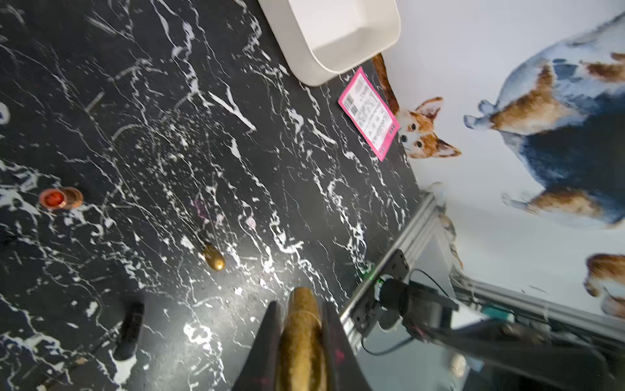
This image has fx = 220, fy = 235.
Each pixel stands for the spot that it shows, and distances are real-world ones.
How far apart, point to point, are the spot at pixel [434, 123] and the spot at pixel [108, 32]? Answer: ~23.8 inches
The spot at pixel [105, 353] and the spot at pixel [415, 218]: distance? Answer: About 24.5 inches.
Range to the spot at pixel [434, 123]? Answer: It's about 20.6 inches away.
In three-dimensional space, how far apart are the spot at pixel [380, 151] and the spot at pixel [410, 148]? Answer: About 6.1 inches apart.
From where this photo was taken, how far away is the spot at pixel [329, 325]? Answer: 3.1 inches or so.
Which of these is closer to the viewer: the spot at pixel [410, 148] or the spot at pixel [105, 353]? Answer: The spot at pixel [105, 353] is nearer.
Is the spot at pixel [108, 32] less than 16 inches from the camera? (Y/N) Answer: Y
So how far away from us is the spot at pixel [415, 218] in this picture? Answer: Close to 22.6 inches.
